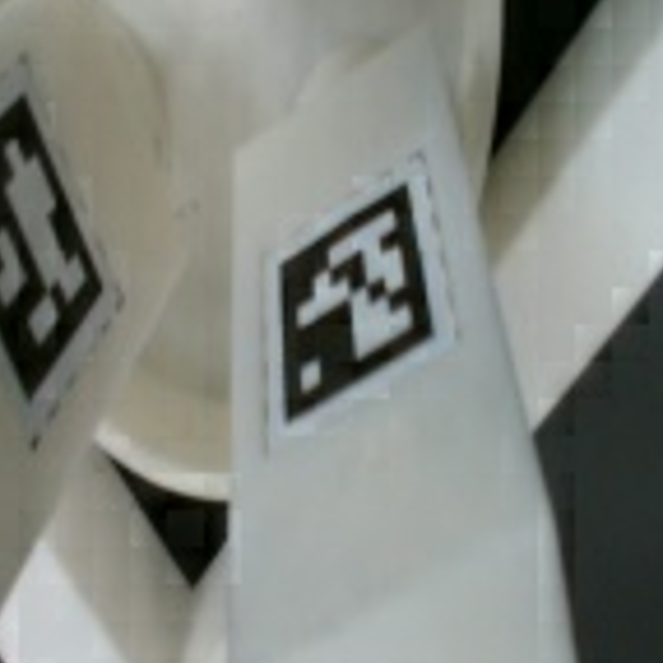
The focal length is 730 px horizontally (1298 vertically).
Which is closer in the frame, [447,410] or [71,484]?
[447,410]

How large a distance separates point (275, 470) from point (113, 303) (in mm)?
43

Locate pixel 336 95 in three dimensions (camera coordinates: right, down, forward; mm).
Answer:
(1, -23, 125)

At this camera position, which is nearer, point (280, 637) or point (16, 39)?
point (280, 637)

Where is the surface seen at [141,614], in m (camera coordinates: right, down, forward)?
(-0.043, 0.036, 0.165)

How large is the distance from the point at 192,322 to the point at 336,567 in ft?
0.299

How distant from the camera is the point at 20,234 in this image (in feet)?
0.354

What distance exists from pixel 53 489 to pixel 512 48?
0.350ft

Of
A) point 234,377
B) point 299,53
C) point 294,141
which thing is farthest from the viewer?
point 299,53

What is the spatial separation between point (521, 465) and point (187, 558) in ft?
0.408

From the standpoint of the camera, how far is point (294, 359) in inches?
3.97

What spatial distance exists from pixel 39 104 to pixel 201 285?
52 mm

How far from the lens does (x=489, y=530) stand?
7.6cm

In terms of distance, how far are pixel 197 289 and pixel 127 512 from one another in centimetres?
3.7

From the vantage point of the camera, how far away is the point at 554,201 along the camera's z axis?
5.31 inches

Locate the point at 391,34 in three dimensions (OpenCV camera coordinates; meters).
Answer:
(0.012, -0.034, 0.152)

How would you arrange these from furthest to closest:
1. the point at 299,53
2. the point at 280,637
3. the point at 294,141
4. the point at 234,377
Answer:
the point at 299,53 → the point at 294,141 → the point at 234,377 → the point at 280,637

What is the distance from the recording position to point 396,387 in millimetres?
91

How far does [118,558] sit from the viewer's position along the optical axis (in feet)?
0.543

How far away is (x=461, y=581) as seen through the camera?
0.077 meters

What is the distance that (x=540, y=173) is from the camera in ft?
0.465

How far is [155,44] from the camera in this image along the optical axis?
0.154 meters

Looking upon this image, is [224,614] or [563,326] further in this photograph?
[224,614]
